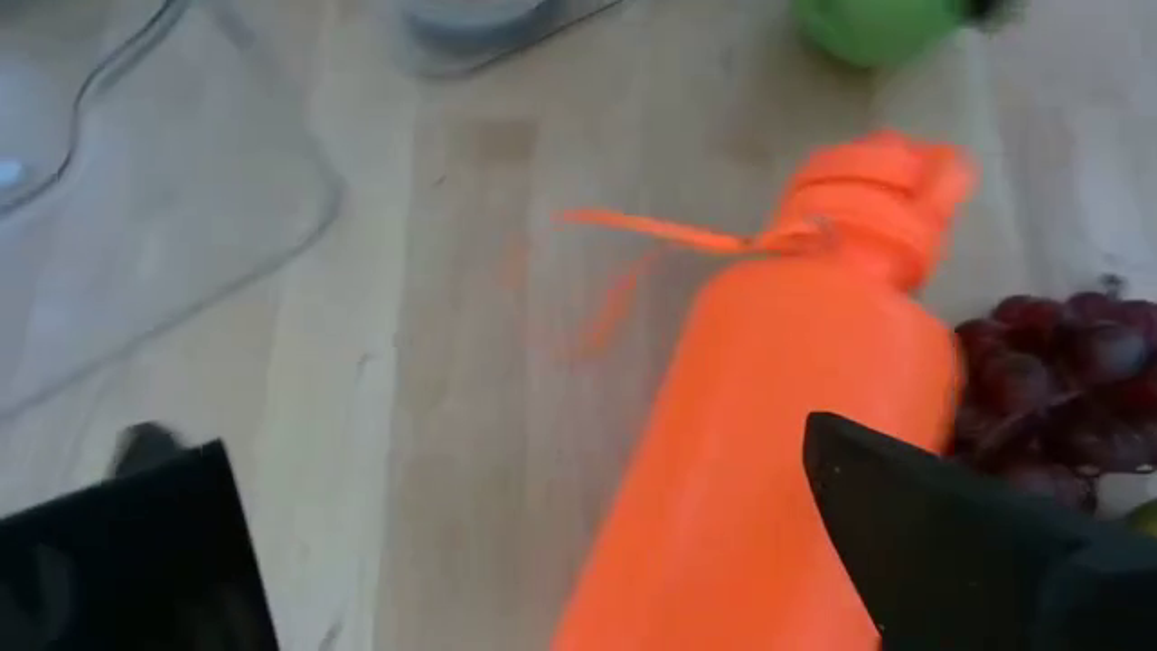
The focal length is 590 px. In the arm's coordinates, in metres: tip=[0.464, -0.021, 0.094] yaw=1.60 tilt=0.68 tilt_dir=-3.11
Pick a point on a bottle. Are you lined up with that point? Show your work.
Bottle: pixel (713, 575)
Going straight down, the gripper lands at: (623, 461)
Gap right in the picture ≈ 0.019 m
Gap up in the picture ≈ -0.028 m
Picture right, in the arm's axes = (cos(yaw), sin(yaw)) = (cos(1.60), sin(1.60)) = (-0.029, 1.000)
Picture up, in the arm's axes = (-sin(yaw), cos(yaw)) = (-1.000, -0.029)
Move = gap right × picture right + gap up × picture up = 0.019 × (-0.029, 1.000) + (-0.028) × (-1.000, -0.029) = (0.027, 0.020) m
Goal = tip + move = (0.464, -0.021) + (0.027, 0.020) = (0.491, -0.001) m
Length of the move = √(0.027² + 0.020²) = 0.034 m
Lined up (within 0.02 m)? 0.034 ≥ 0.02, so no
